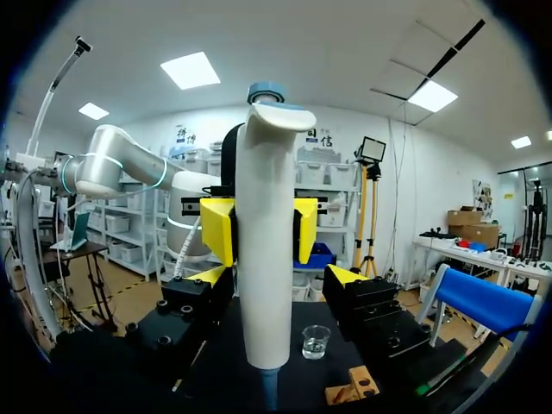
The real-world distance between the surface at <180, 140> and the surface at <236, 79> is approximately 131 centimeters.
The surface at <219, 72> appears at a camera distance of 166 centimeters.
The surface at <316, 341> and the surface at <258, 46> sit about 207 centimeters from each other.
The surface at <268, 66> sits 160 centimeters from the camera.
